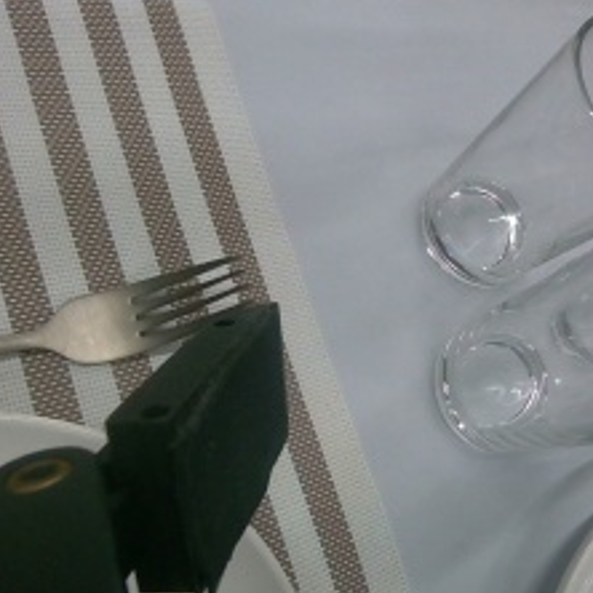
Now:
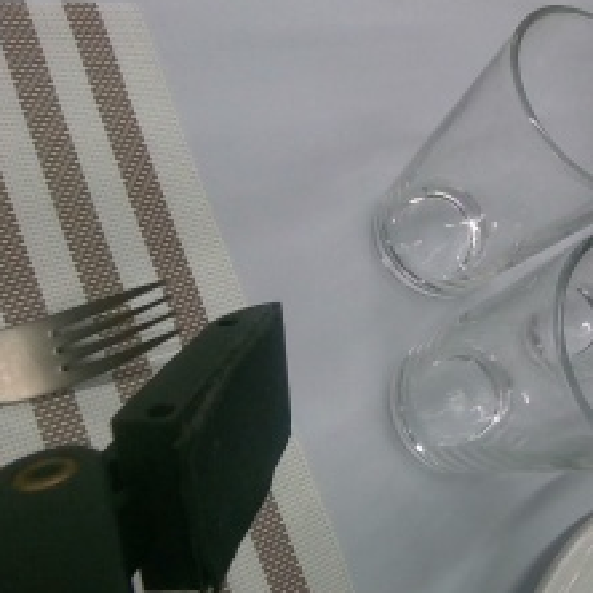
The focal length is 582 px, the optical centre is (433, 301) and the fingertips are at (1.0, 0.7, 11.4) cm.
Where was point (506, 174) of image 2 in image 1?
[547, 172]
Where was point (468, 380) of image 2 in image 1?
[505, 365]
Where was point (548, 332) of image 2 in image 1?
[583, 323]
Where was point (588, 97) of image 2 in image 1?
out of view
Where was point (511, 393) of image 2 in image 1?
[545, 380]
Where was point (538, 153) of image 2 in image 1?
[587, 149]
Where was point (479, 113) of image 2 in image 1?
[530, 111]
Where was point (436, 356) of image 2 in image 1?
[476, 342]
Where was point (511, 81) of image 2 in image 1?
[574, 77]
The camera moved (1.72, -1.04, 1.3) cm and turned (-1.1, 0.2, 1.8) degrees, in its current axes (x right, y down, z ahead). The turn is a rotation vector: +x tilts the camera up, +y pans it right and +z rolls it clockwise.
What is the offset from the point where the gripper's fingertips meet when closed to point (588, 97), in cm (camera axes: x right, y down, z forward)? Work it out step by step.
Same point in image 1: out of view, so can't triangulate
Depth ≈ 20.2 cm
Right of the camera = (x − centre x) × depth ÷ focal length = (588 − 433) × 20.2 ÷ 582 = 5.4 cm
Down from the camera = (y − centre y) × depth ÷ focal length = (97 − 301) × 20.2 ÷ 582 = -7.1 cm
Offset = (right, down, depth) − fingertips = (5.4, -7.1, 20.2) − (1.0, 0.7, 11.4) = (4.4, -7.8, 8.8) cm
Between the fingers? no
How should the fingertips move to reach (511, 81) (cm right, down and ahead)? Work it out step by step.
Same point in image 1: (574, 77)
Lens distortion: small
Corrected for the turn = (574, 77) rotated by (1.1, -0.2, -1.8) degrees = (566, 60)
Parallax in x = 566 − 511 = 55 px
Pixels from centre = 566 − 433 = 133 px
Depth = (focal length × move right − pixels from centre × move ahead) ÷ parallax = (582 × 1.72 − 133 × 1.3) ÷ 55 = (1001.04 − 172.9) ÷ 55 = 828.14 ÷ 55 = 15.1 cm
Right of the camera = (x − centre x) × depth ÷ focal length = (511 − 433) × 15.1 ÷ 582 = 2.0 cm
Down from the camera = (y − centre y) × depth ÷ focal length = (81 − 301) × 15.1 ÷ 582 = -5.7 cm
Offset = (right, down, depth) − fingertips = (2.0, -5.7, 15.1) − (1.0, 0.7, 11.4) = (1.0, -6.4, 3.7) cm
Between the fingers? no
